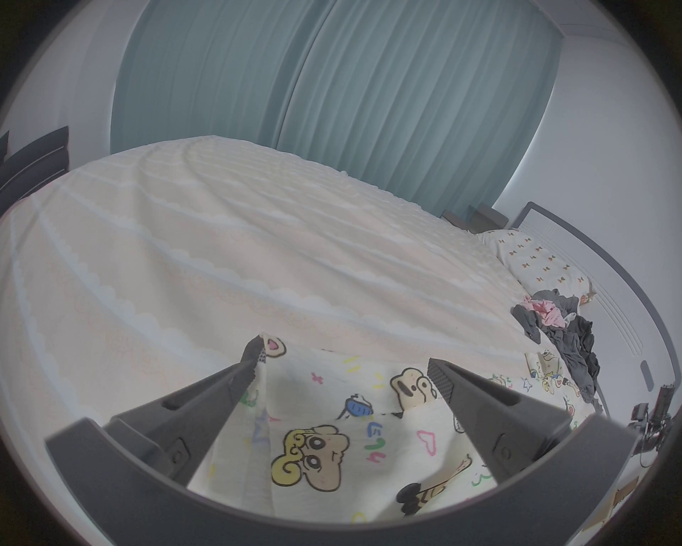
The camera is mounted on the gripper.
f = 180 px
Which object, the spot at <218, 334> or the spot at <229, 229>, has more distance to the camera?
the spot at <229, 229>
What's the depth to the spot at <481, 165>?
about 1068mm
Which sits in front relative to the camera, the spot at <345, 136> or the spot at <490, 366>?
the spot at <490, 366>
